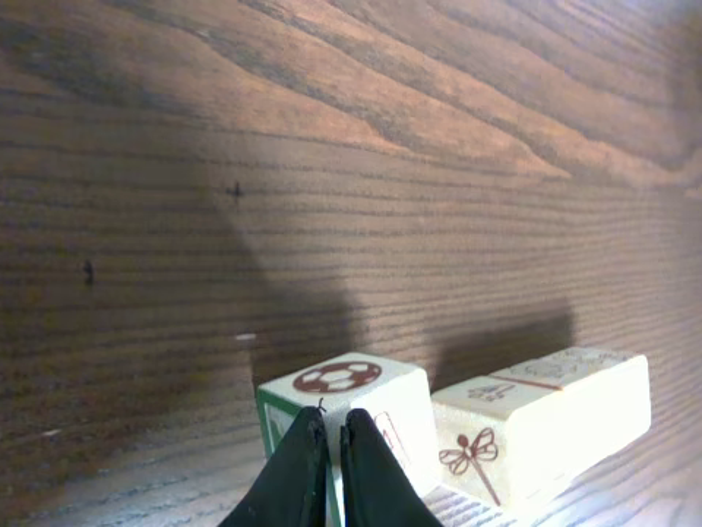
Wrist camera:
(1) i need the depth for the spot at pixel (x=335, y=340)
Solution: It's 133 mm away.
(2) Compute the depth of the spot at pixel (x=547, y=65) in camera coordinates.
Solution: About 209 mm.
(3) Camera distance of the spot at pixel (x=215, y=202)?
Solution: Close to 112 mm.
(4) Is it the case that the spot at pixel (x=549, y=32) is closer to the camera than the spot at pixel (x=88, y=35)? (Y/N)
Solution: N.
